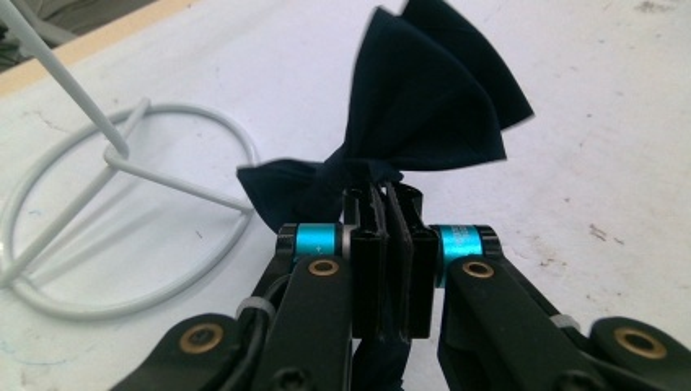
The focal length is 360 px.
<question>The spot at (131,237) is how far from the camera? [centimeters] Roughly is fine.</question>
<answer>19</answer>
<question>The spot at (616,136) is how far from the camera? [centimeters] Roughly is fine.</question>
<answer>21</answer>
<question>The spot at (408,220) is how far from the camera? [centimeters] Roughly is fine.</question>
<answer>9</answer>
